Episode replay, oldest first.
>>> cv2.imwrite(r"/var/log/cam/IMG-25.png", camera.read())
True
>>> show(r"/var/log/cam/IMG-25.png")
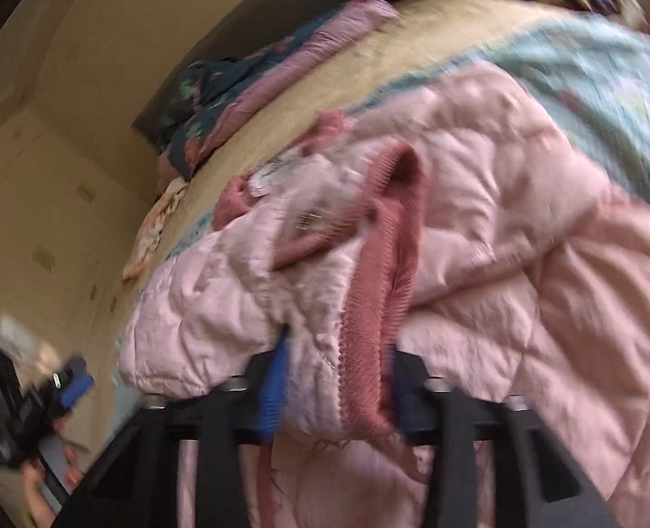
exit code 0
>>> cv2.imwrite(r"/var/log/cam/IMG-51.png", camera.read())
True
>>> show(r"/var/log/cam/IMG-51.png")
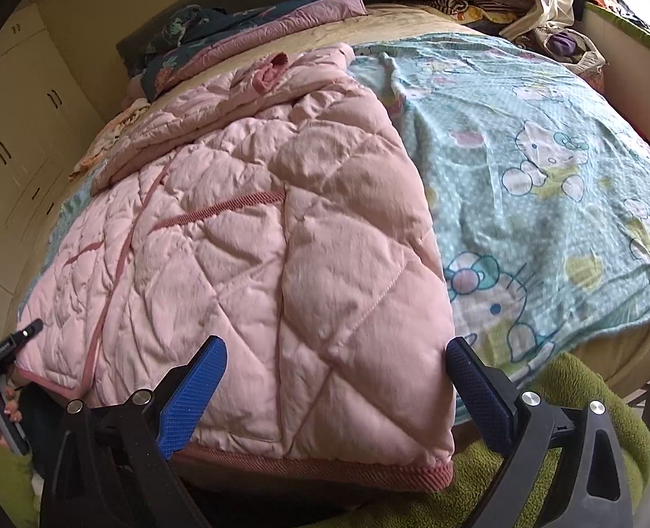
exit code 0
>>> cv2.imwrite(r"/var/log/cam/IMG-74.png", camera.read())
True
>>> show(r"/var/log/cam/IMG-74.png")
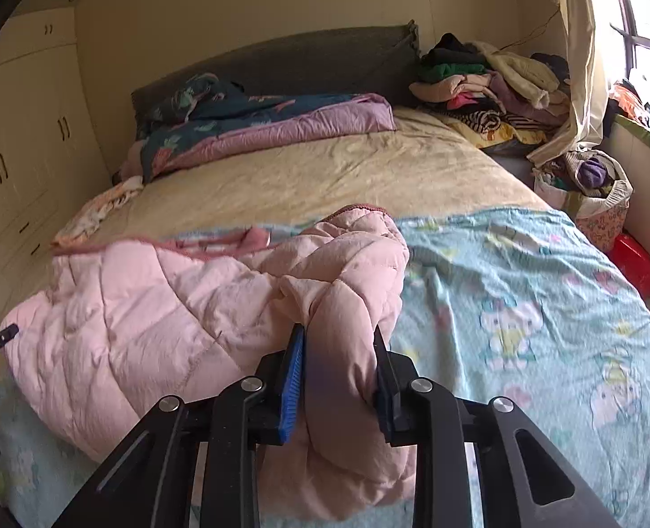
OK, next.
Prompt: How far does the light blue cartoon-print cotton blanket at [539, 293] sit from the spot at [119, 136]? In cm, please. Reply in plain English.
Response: I get 287.0cm.

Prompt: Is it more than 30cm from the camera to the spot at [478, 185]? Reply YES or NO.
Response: YES

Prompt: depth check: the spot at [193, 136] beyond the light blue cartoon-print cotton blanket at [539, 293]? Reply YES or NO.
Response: YES

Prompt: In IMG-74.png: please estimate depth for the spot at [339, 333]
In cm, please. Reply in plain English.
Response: I'd say 9.6cm.

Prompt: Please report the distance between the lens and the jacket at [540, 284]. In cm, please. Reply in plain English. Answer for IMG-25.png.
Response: It's about 10.2cm away.

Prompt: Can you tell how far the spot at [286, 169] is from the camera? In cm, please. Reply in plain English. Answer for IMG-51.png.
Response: It's about 19.6cm away.

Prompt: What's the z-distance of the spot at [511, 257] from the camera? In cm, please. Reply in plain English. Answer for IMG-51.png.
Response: Maybe 13.7cm.

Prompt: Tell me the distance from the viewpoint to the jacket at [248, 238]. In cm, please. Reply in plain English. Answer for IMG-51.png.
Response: It's roughly 17.0cm from the lens.

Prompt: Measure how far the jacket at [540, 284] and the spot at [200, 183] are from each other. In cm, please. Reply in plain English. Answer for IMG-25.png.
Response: Somewhere around 101.6cm.

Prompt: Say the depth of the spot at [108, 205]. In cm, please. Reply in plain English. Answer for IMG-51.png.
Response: 31.5cm.

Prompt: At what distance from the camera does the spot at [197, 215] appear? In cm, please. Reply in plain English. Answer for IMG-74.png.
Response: Roughly 62.0cm.

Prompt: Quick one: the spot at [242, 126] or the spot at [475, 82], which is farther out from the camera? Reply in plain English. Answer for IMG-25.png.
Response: The spot at [242, 126] is the farther one.

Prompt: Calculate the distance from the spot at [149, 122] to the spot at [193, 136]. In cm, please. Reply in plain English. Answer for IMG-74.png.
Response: About 53.9cm.

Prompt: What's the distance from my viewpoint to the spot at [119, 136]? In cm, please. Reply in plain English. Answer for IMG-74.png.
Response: Looks like 176.0cm.

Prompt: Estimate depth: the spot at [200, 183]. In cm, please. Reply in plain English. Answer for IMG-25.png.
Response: 89.7cm or so.

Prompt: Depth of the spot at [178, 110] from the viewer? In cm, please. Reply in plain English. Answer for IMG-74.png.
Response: It's 108.6cm away.

